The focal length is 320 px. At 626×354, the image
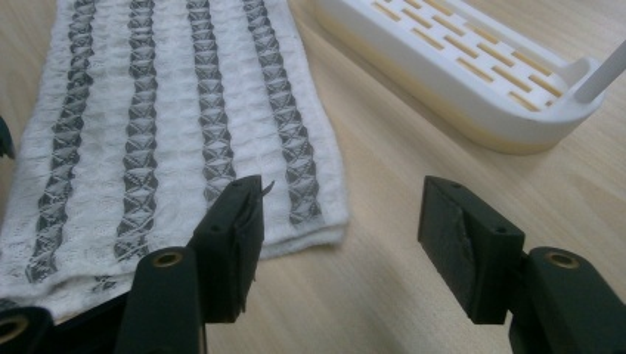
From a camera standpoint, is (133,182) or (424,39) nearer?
(133,182)

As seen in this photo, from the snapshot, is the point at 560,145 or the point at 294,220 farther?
the point at 560,145

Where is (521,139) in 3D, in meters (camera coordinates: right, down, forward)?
(0.094, -0.017, 0.143)

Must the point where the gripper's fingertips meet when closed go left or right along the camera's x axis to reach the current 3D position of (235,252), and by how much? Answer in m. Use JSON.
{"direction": "left", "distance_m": 0.026}

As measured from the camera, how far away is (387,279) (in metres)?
0.125

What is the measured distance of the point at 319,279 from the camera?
0.411ft

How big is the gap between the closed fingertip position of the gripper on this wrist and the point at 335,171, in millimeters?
33

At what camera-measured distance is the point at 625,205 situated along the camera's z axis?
0.140 metres

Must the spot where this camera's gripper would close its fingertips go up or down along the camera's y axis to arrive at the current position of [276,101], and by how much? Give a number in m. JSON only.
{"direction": "up", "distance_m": 0.046}

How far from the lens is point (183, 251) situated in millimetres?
67

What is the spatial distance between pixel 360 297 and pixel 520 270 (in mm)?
65

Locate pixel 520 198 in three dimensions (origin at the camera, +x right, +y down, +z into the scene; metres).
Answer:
(0.093, 0.010, 0.142)

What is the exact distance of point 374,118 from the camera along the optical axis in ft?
0.537

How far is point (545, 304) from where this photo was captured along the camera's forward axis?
0.056m

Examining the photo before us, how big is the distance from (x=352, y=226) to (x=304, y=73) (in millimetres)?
90

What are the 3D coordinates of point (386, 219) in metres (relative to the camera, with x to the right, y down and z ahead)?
(0.031, 0.018, 0.137)

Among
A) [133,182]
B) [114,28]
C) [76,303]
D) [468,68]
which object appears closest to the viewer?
[76,303]

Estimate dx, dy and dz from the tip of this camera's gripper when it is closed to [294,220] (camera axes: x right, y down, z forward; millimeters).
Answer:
(-16, 12, 22)

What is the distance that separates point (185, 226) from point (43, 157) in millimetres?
79

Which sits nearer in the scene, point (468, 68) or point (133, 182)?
point (133, 182)

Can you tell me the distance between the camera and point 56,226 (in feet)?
0.425

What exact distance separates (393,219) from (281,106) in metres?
0.078

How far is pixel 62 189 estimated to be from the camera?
0.138 m

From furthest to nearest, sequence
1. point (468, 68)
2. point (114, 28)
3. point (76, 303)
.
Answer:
point (114, 28) > point (468, 68) > point (76, 303)

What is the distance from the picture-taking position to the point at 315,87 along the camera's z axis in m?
0.173

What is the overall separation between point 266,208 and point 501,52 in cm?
15.0

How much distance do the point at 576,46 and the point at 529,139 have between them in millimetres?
99
